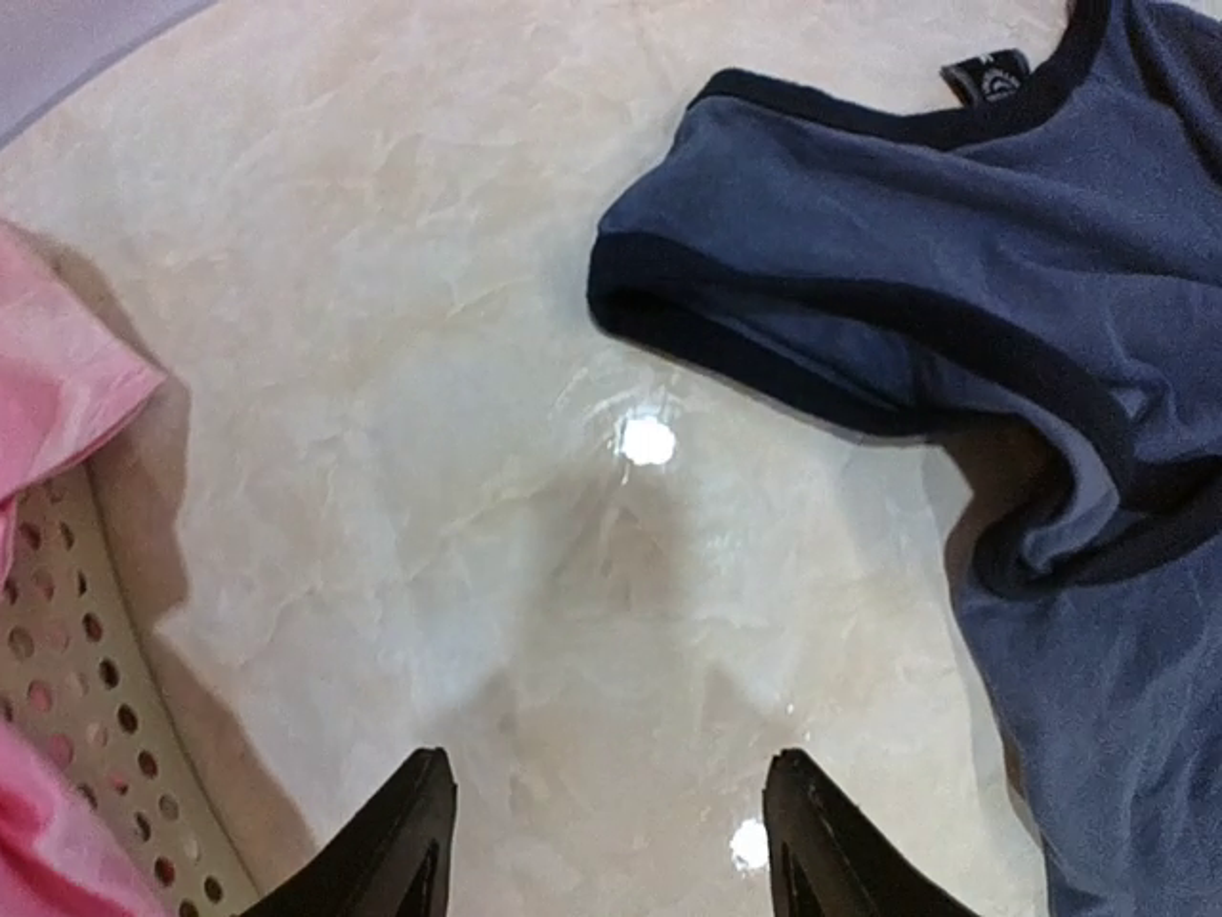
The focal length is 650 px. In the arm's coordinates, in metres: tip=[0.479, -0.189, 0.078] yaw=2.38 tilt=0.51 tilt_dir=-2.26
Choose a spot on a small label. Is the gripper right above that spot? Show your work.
Small label: pixel (988, 81)
Spot straight below the gripper: (619, 667)
Gap right in the image ≈ 0.127 m
Gap up in the image ≈ 0.184 m
Image right, in the arm's axes = (cos(yaw), sin(yaw)) = (cos(2.38), sin(2.38)) = (-0.724, 0.690)
Image up, in the arm's axes = (-sin(yaw), cos(yaw)) = (-0.690, -0.724)
Move = gap right · image right + gap up · image up = 0.127 · (-0.724, 0.690) + 0.184 · (-0.690, -0.724) = (-0.219, -0.046) m
New position = tip + move = (0.479, -0.189) + (-0.219, -0.046) = (0.260, -0.235) m
Length of the move = √((-0.219)² + (-0.046)²) = 0.224 m
Lined up (within 0.02 m)? 0.224 ≥ 0.02, so no
